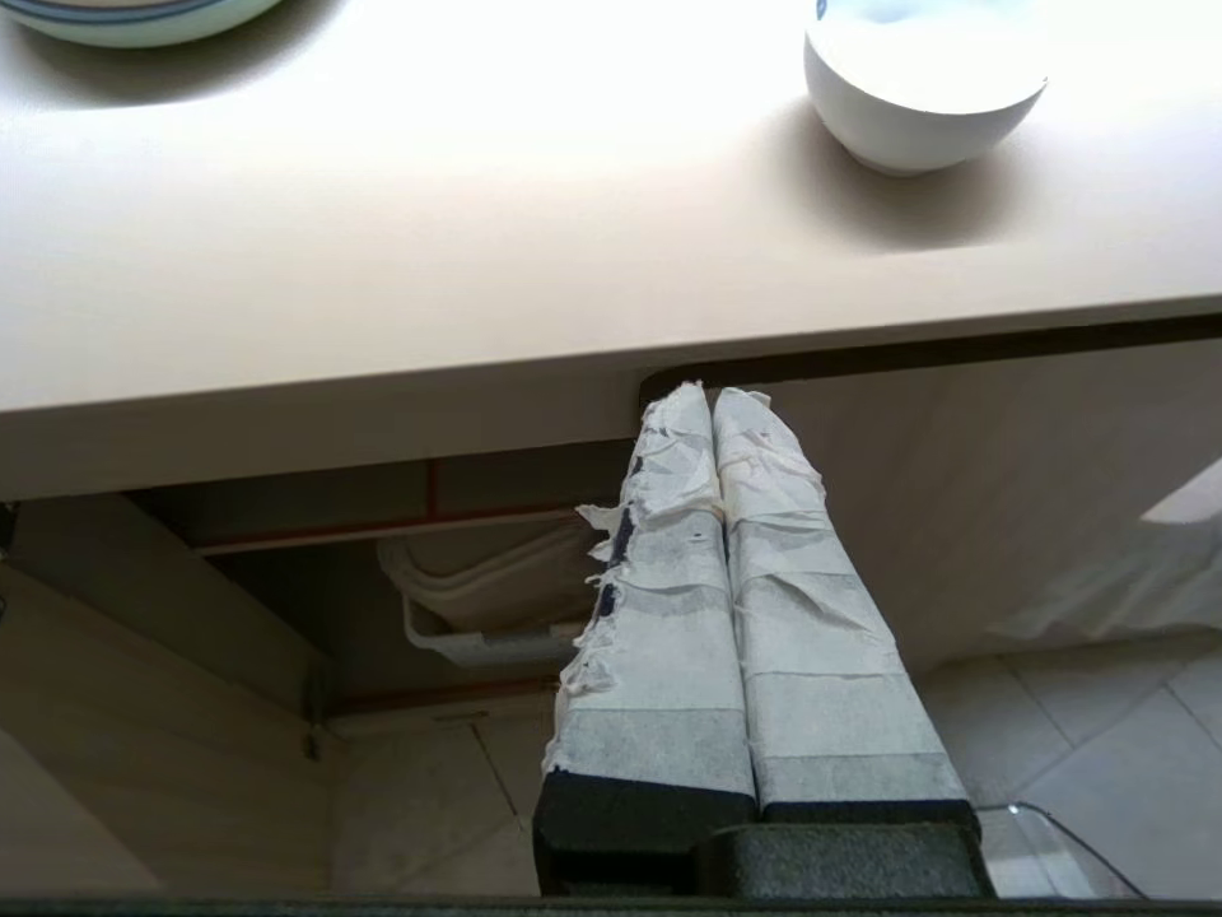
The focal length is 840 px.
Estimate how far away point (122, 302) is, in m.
0.367
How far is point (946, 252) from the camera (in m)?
0.392
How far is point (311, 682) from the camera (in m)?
1.021
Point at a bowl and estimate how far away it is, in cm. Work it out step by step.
Position in the image: (926, 80)
Opposite edges: (808, 87), (1045, 87)
Apparent span = 1045 - 808 = 237 px
Real span ≈ 10.6 cm
Distance = focal length × real span / apparent span = 840 × 10.6 / 237 = 37.6 cm
